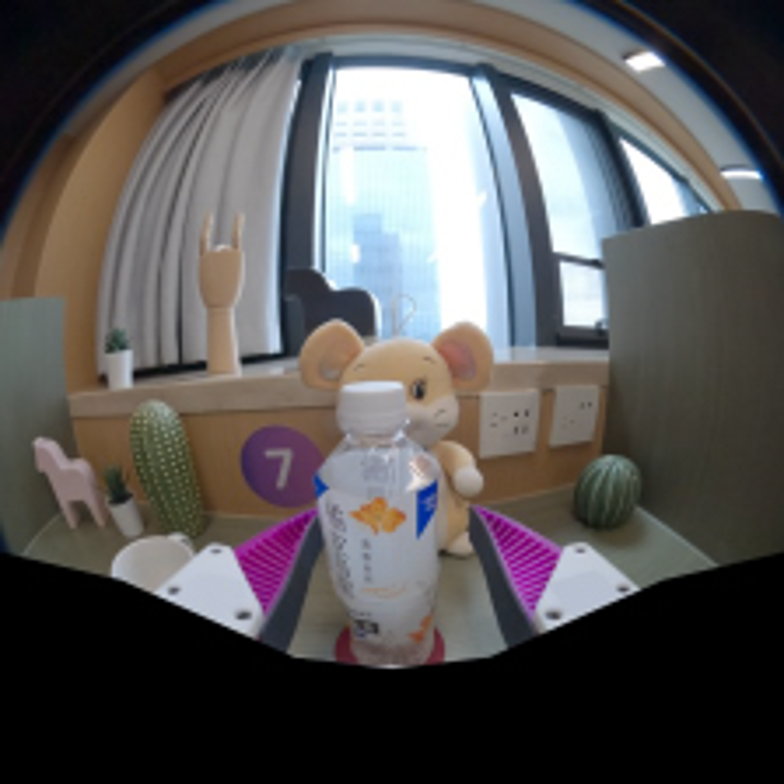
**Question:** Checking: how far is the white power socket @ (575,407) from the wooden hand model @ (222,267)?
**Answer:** 23.3 inches.

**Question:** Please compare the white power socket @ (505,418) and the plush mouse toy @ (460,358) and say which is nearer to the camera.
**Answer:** The plush mouse toy.

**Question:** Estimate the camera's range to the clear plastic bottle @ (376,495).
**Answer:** 4.9 inches.

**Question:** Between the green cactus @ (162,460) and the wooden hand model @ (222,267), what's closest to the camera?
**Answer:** The green cactus.

